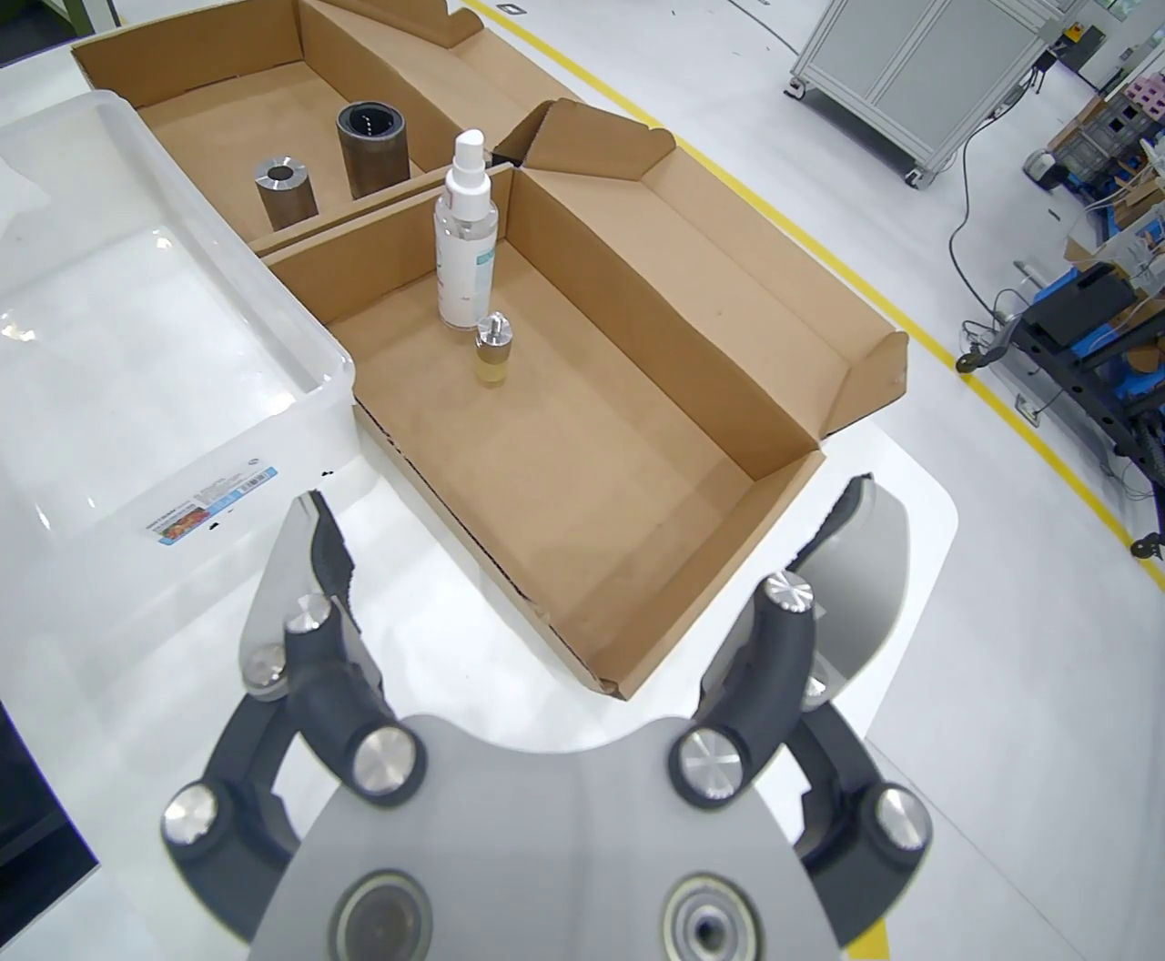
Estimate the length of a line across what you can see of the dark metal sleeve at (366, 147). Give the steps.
Actual size ~ 5.1 cm
Edge pixels: (343, 153), (407, 139)
Apparent size = sqrt((407 - 343)**2 + (153 - 139)**2) = 66 px
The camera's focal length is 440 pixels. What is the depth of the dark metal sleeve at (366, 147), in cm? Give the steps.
Distance from the camera = focal length * actual size / apparent size = 440 * 5.1 / 66 = 34.0 cm
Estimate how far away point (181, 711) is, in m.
0.224
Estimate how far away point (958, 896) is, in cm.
86.0
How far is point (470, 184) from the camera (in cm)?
25.2
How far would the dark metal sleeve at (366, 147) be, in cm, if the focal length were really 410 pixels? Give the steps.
Distance from the camera = focal length * actual size / apparent size = 410 * 5.1 / 66 = 31.7 cm
